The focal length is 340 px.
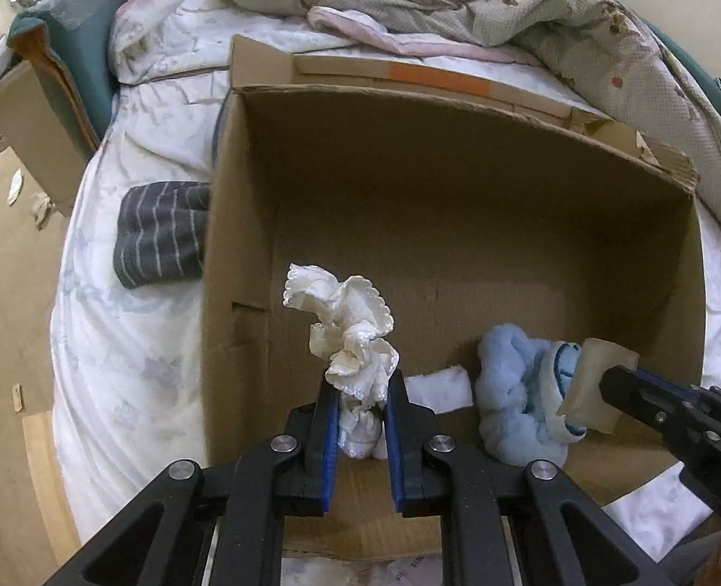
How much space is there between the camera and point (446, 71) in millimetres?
253

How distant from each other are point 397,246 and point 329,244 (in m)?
0.043

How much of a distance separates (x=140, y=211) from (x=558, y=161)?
295 mm

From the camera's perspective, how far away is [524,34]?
0.452 meters

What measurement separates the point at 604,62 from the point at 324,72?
1.793 feet

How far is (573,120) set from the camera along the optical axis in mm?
264

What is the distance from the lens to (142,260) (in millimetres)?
212

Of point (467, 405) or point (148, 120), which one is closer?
point (467, 405)

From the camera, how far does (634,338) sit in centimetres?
19.7

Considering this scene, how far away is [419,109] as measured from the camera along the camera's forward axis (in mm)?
119

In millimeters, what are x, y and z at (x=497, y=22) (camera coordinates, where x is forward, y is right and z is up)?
(400, 237, 467)

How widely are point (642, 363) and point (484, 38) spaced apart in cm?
56.5

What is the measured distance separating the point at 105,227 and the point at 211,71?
282 millimetres

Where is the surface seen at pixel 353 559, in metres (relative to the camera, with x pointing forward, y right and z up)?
(0.099, -0.003, -0.102)

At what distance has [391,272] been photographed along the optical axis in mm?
211

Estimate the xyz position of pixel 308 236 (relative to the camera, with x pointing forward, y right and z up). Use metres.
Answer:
(0.208, -0.033, 0.035)

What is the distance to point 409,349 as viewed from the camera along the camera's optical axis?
0.681 ft

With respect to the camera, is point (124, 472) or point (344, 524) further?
point (124, 472)

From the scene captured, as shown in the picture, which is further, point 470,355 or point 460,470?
point 470,355

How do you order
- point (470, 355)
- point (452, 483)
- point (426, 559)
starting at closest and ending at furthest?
point (452, 483) < point (426, 559) < point (470, 355)

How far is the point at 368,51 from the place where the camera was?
0.443 m

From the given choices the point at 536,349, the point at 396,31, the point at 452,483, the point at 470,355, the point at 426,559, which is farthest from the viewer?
the point at 396,31

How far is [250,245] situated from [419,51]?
49.8 centimetres
